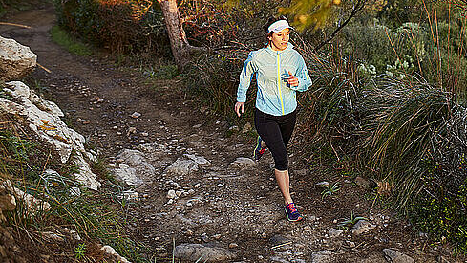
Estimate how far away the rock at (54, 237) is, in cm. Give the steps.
Endpoints: (40, 234), (63, 237)
Physical size ~ 16.2 cm
Apparent size = sqrt((63 - 40)**2 + (237 - 234)**2) = 23 px
Focal length ~ 480 px
Depth = focal length * physical size / apparent size = 480 * 16.2 / 23 = 338.1 cm
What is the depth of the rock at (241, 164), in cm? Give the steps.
Endpoints: (230, 163), (256, 163)
Physical size ~ 33.4 cm
Apparent size = 256 - 230 = 26 px
Depth = focal length * physical size / apparent size = 480 * 33.4 / 26 = 616.6 cm
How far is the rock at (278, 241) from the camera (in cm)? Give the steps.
Endpoints: (269, 244), (290, 239)
Physical size ~ 19.5 cm
Apparent size = sqrt((290 - 269)**2 + (244 - 239)**2) = 22 px
Depth = focal length * physical size / apparent size = 480 * 19.5 / 22 = 425.5 cm
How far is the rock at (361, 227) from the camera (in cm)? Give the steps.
Endpoints: (352, 233), (374, 224)
Physical size ~ 22.8 cm
Apparent size = sqrt((374 - 352)**2 + (233 - 224)**2) = 24 px
Depth = focal length * physical size / apparent size = 480 * 22.8 / 24 = 456.0 cm
